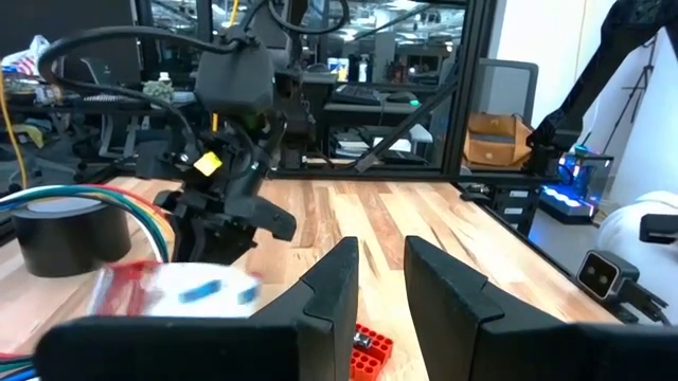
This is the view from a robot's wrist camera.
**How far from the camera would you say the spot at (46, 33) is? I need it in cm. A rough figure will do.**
Approximately 288 centimetres

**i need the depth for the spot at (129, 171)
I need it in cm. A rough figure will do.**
Approximately 72 centimetres

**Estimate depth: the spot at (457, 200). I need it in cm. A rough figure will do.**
Approximately 69 centimetres

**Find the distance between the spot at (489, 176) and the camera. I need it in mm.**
Approximately 803 millimetres

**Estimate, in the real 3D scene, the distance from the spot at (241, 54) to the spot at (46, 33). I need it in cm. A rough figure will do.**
Approximately 377 centimetres

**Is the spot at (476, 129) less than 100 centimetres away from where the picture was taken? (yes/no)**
No

